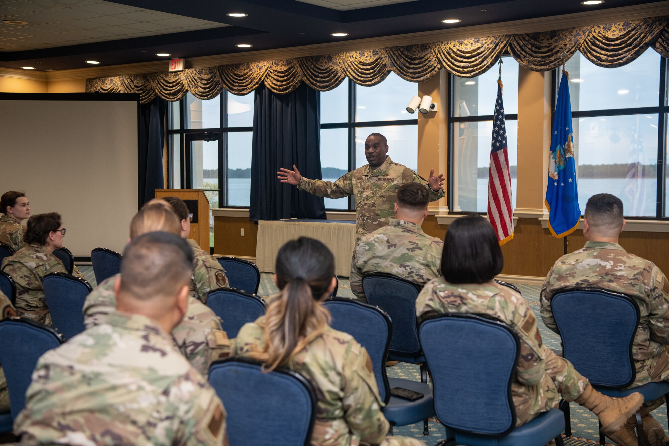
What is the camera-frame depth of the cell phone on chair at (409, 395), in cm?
280.1
